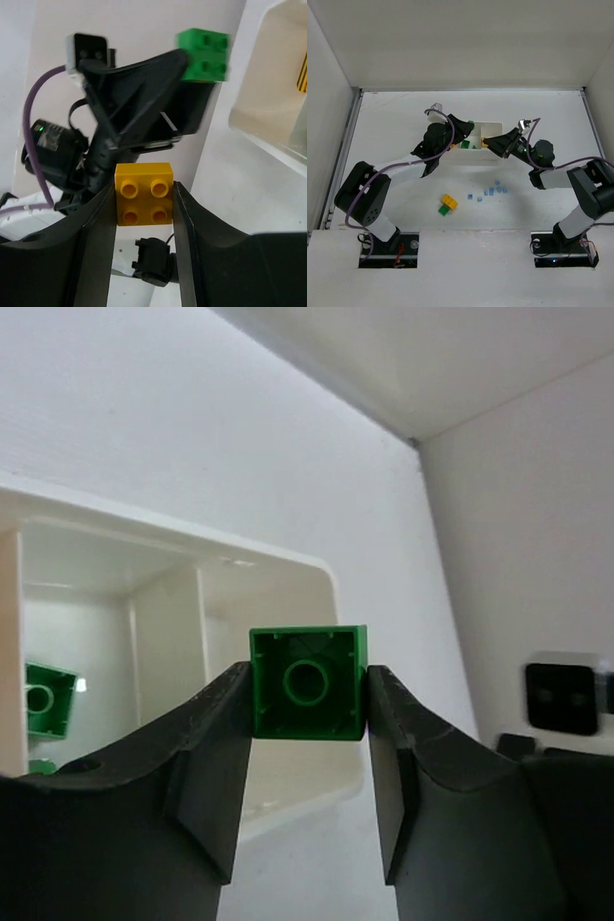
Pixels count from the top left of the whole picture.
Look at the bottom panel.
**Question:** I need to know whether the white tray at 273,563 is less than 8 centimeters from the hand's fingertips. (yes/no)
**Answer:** no

